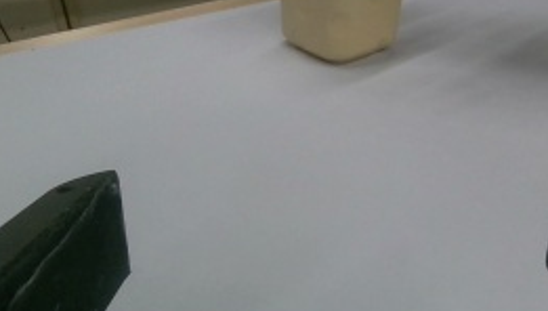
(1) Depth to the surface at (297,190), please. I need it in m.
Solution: Around 0.241 m.
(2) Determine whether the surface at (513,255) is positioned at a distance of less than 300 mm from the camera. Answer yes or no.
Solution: yes
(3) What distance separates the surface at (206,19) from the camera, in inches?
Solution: Somewhere near 18.1 in.
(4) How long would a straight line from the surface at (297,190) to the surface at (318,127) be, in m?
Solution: Around 0.066 m, point to point.
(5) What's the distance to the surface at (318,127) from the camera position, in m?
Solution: Close to 0.293 m.
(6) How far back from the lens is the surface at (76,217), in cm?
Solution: I'd estimate 7.6 cm.
